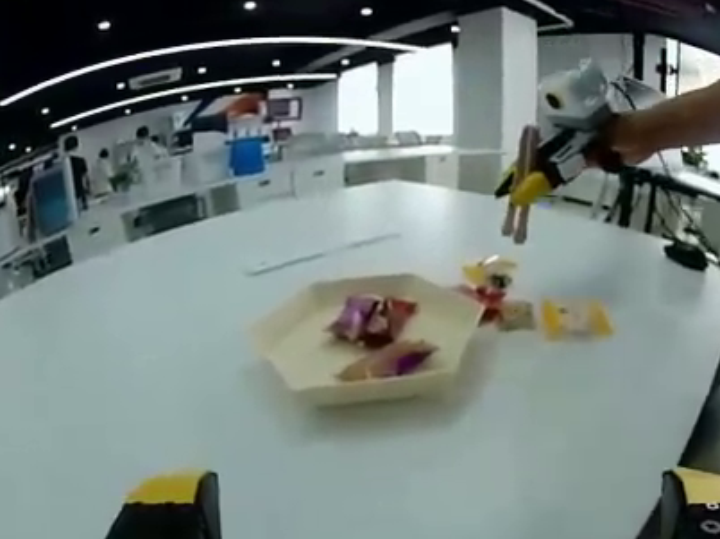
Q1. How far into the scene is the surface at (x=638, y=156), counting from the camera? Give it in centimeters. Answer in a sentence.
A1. From where the picture was taken, the surface at (x=638, y=156) is about 37.0 centimeters away.

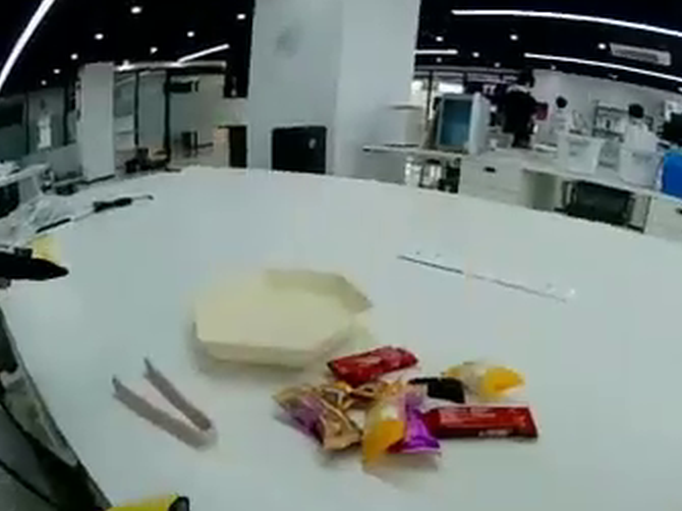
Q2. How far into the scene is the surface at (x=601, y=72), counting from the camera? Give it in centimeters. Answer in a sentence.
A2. From where the picture was taken, the surface at (x=601, y=72) is about 525.8 centimeters away.

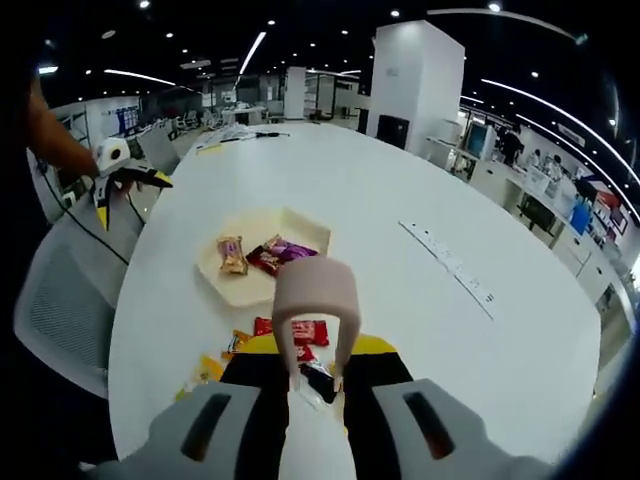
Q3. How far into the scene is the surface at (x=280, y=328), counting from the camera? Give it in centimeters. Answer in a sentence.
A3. From where the picture was taken, the surface at (x=280, y=328) is about 6.5 centimeters away.

